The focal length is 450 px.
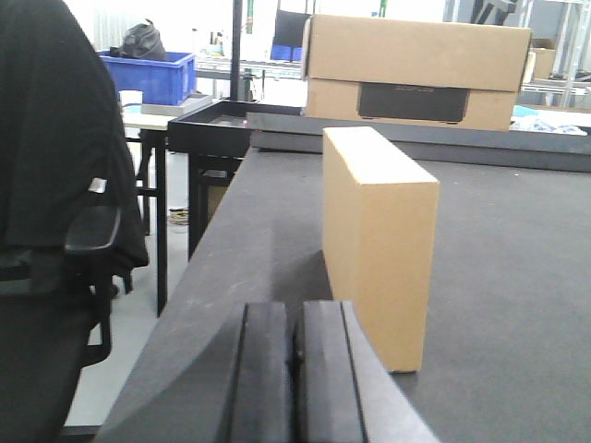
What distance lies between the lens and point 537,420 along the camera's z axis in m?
0.317

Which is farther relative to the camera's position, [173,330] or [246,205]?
[246,205]

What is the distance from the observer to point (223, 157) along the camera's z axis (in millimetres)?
1617

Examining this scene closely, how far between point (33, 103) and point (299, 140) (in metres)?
0.585

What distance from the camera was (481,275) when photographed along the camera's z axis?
524 mm

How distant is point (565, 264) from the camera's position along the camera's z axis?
56.7cm

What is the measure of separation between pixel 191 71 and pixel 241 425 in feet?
6.823

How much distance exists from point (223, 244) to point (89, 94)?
2.123 ft

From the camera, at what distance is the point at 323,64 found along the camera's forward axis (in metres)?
1.014

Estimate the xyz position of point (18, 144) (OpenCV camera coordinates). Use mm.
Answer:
(-579, -125, 986)

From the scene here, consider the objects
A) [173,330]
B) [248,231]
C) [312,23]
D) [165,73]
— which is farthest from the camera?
[165,73]

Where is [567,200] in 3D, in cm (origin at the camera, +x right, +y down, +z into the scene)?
(50.6, -0.3, 82.7)

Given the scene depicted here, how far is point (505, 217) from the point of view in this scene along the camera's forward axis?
2.376 ft

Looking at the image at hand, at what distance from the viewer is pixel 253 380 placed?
0.265ft

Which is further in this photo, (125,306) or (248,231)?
(125,306)

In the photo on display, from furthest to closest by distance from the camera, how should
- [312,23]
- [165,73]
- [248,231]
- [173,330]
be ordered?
[165,73]
[312,23]
[248,231]
[173,330]

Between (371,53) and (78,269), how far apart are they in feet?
2.695

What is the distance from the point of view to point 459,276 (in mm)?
518

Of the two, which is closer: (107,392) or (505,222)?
(505,222)

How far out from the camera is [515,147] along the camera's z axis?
3.402ft

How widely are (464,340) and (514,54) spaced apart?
0.833 metres

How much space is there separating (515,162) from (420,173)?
833 mm

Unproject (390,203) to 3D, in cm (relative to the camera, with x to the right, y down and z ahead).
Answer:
(7.3, 0.1, 32.1)
